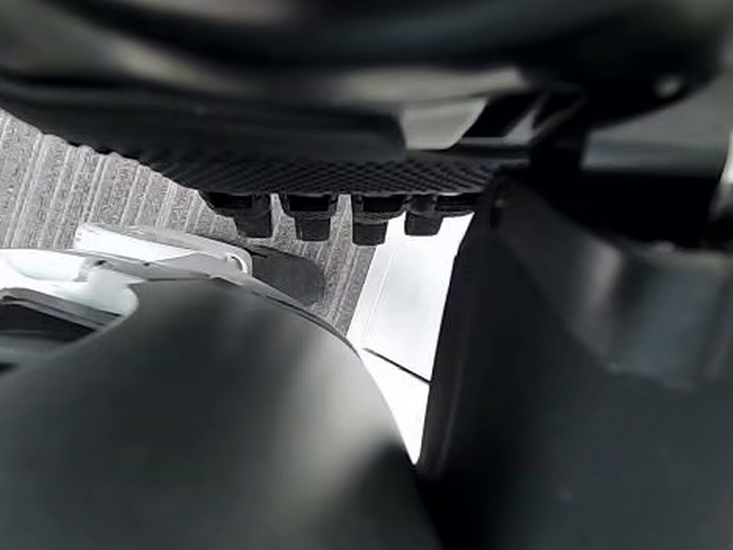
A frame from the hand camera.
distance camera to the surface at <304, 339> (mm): 84
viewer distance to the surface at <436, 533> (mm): 65
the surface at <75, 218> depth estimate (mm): 559
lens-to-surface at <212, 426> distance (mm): 65
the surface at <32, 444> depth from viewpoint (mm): 55
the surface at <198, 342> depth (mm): 79
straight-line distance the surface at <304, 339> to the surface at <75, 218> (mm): 593
